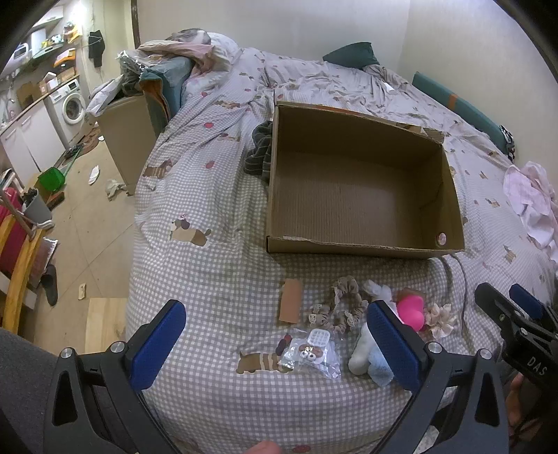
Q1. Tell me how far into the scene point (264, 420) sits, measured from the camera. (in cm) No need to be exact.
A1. 16 centimeters

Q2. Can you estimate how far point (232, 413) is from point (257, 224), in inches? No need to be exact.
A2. 10 inches

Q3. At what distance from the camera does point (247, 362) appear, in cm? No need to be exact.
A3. 20 centimeters

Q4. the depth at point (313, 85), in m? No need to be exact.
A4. 0.76 meters

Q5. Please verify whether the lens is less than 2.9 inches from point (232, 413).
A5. no

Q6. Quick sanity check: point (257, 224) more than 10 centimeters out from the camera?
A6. yes

